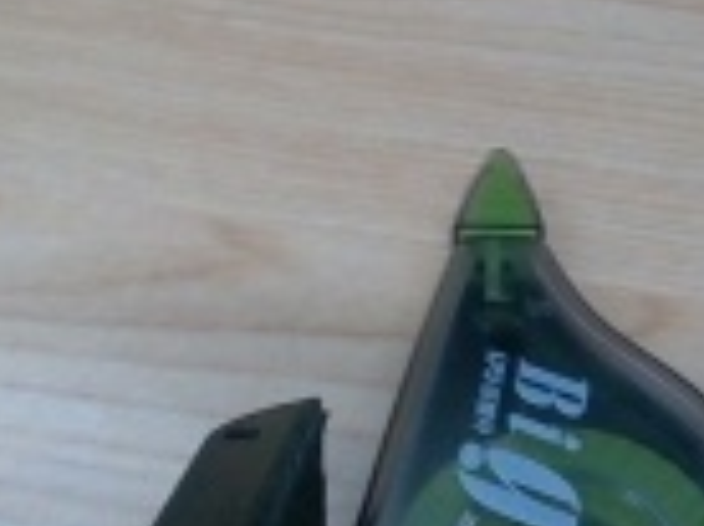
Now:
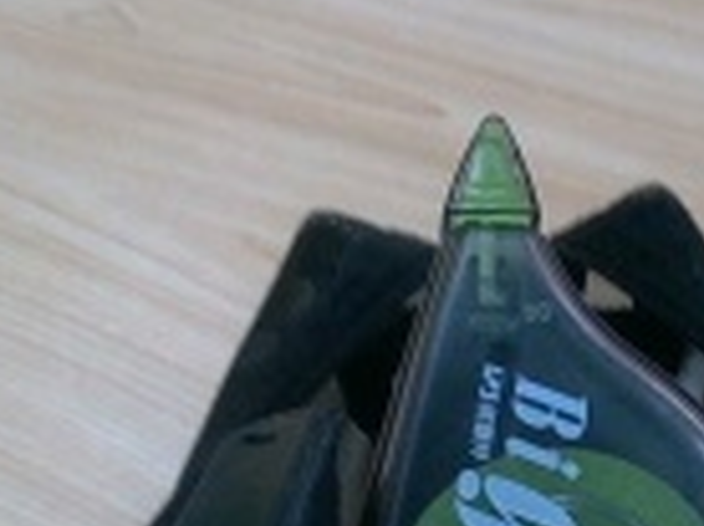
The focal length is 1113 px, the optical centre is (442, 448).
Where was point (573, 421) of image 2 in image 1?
moved
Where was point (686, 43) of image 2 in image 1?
out of view
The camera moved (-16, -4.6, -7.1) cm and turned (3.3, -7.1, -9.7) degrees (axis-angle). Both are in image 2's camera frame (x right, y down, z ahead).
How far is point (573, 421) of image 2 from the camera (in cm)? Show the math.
Same point in image 1: it moved, so can't triangulate
Depth ≈ 8.8 cm
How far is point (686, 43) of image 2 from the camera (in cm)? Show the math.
Same point in image 1: out of view, so can't triangulate
Depth ≈ 29.5 cm
